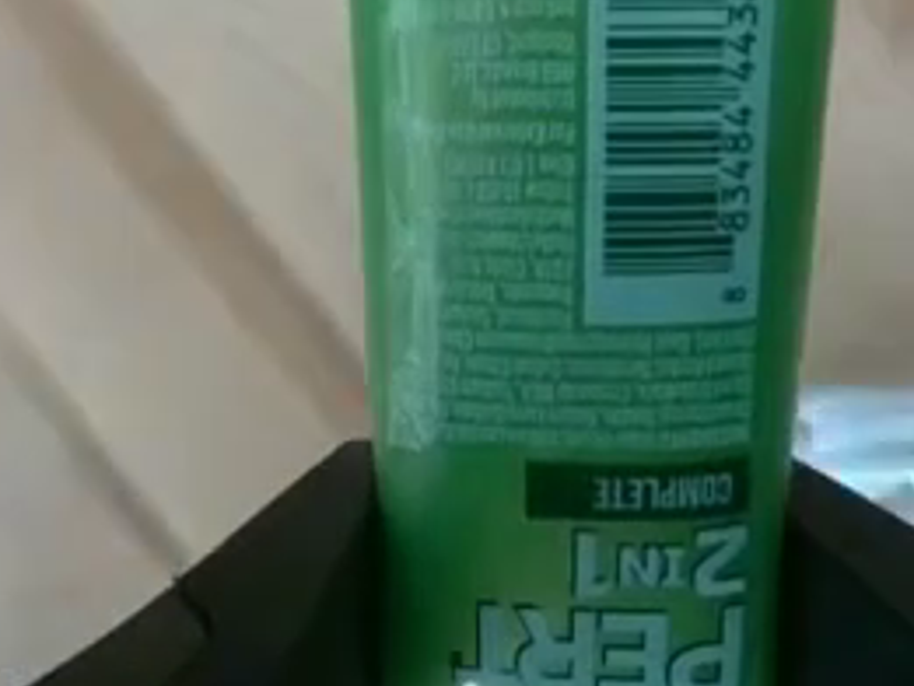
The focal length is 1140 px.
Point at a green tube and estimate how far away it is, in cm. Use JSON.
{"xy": [579, 215], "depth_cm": 7.4}
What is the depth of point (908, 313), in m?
0.158
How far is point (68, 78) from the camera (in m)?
0.175
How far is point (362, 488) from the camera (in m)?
0.095
